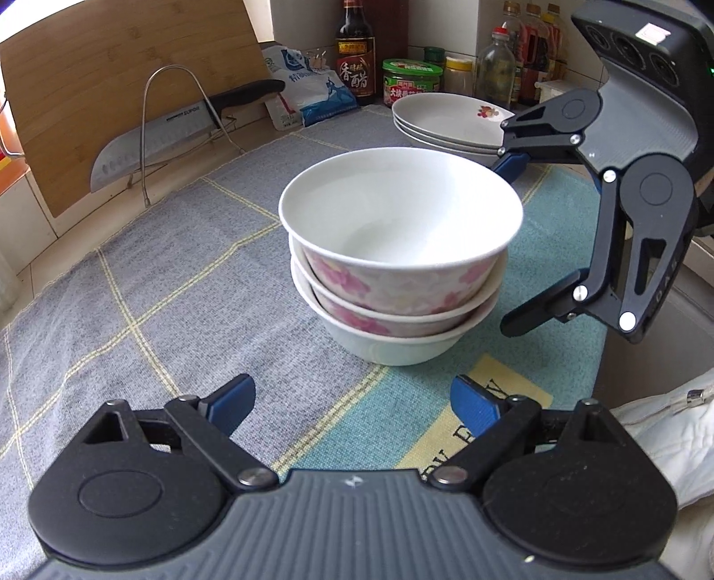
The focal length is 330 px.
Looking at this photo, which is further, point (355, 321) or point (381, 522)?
point (355, 321)

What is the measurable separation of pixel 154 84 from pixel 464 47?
0.522 metres

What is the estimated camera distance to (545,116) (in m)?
0.165

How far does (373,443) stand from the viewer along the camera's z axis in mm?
161

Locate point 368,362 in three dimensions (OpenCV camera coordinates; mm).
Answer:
(9, 37, 193)

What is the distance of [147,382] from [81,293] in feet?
0.474

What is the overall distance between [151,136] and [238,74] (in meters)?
0.157

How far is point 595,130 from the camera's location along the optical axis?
0.129 metres

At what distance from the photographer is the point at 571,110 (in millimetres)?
147

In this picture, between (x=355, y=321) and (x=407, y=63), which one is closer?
(x=355, y=321)

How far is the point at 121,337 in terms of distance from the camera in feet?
0.672

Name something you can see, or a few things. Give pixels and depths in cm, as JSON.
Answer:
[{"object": "top bowl", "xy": [401, 210], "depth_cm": 19.2}, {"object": "grey checked cloth", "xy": [178, 268], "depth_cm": 25.0}]

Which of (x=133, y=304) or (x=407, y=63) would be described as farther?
(x=407, y=63)

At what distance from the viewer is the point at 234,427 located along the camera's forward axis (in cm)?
11.2

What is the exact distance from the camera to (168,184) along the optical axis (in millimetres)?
357

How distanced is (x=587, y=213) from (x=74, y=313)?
1.720 ft

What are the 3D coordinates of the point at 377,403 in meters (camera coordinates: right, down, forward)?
(0.013, 0.057, 0.176)

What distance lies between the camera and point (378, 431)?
165 mm
